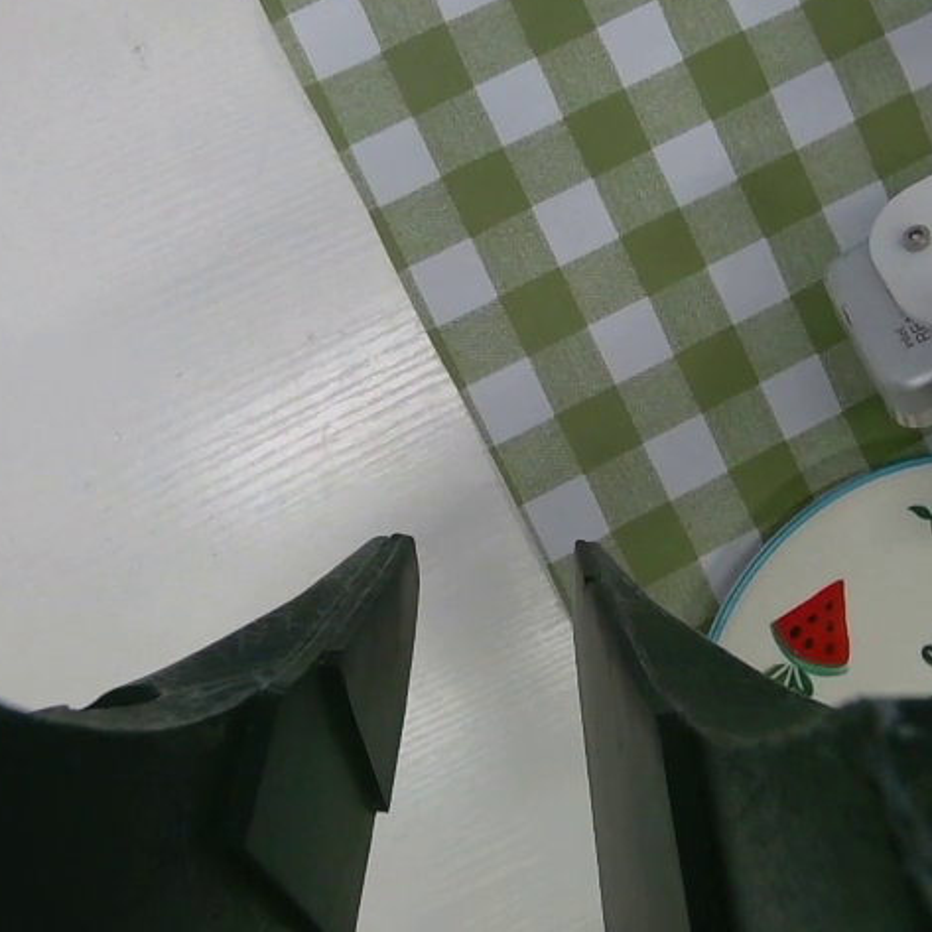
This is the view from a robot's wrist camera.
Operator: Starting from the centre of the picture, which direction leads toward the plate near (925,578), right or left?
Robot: Right.
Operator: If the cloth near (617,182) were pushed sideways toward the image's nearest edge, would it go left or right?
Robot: Right.
